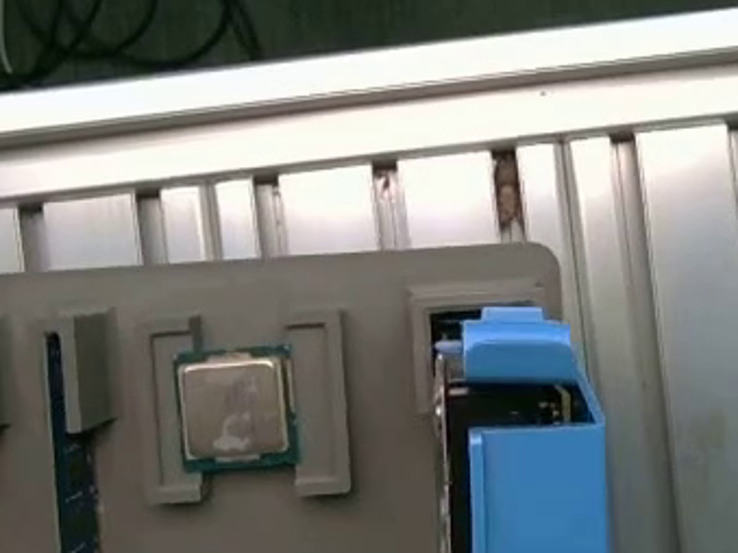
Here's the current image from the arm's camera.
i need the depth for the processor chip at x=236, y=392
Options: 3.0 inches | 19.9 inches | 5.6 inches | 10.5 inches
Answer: 10.5 inches
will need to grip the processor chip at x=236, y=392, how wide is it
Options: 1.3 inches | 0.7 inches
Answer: 1.3 inches
